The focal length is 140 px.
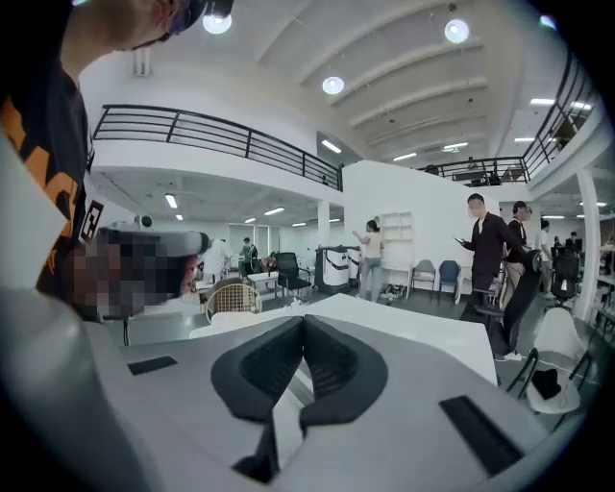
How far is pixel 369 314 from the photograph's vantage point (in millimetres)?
802

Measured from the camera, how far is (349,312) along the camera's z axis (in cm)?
85.3

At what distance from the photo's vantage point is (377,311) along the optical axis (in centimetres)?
82.4

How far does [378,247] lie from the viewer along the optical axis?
267.7cm

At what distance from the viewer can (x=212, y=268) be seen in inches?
88.24

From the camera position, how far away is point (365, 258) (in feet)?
9.038
